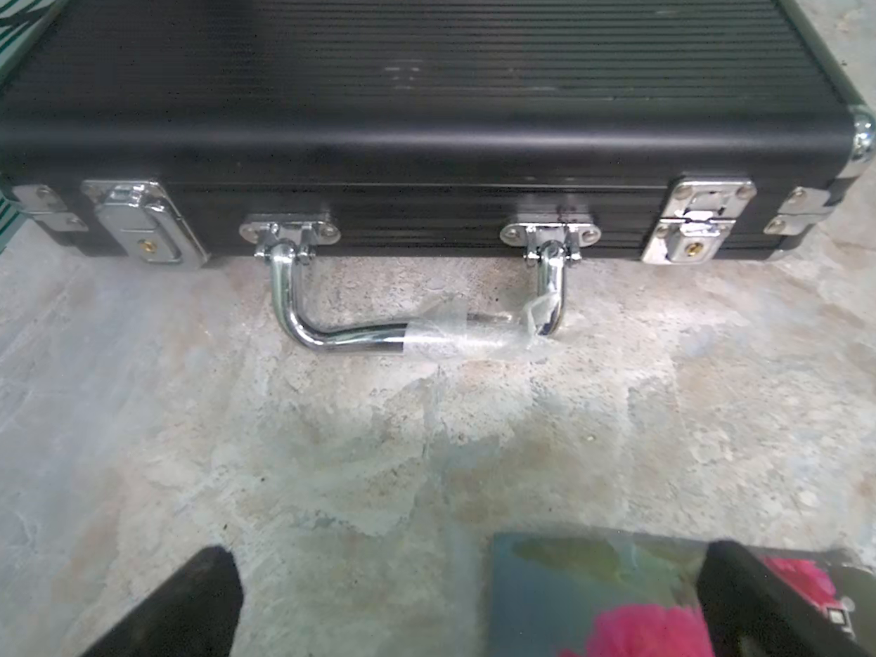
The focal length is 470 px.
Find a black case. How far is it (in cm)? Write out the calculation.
Pixel: (428, 58)
Endpoints: (9, 63), (837, 67)
Apparent size = sqrt((837 - 9)**2 + (67 - 63)**2) = 828 px
Real size ~ 28.1 cm
Distance from the camera = focal length * real size / apparent size = 470 * 28.1 / 828 = 16.0 cm
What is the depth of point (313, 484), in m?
0.156
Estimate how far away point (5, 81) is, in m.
0.158
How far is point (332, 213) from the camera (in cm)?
15.9
